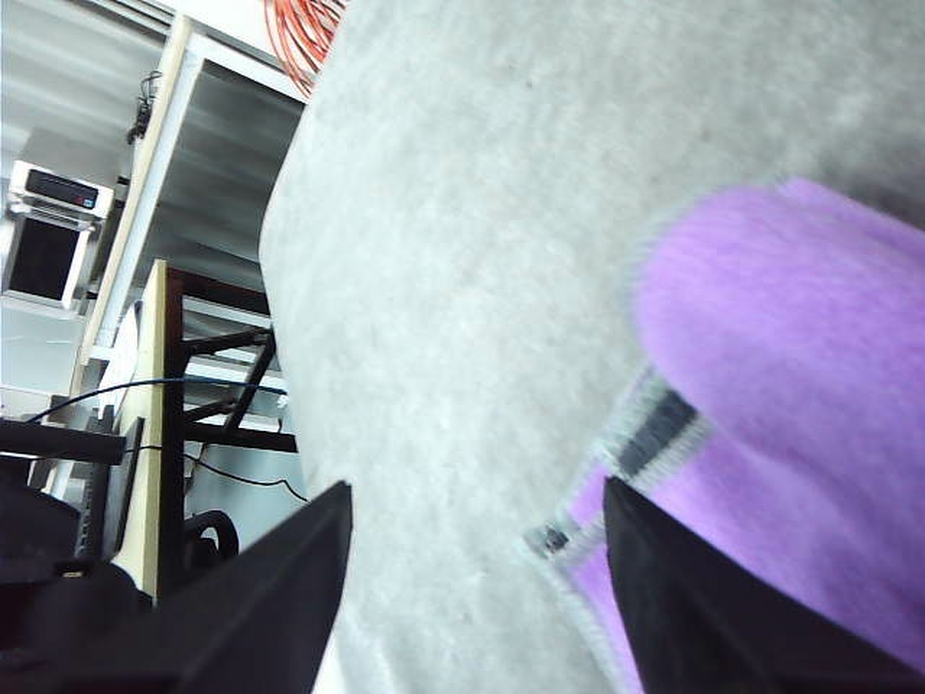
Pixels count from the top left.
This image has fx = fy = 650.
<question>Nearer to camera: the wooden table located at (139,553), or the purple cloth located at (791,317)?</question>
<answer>The purple cloth is nearer the lens.</answer>
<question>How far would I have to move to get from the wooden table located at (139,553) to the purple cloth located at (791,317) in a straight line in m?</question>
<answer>It comes to 0.790 m.</answer>
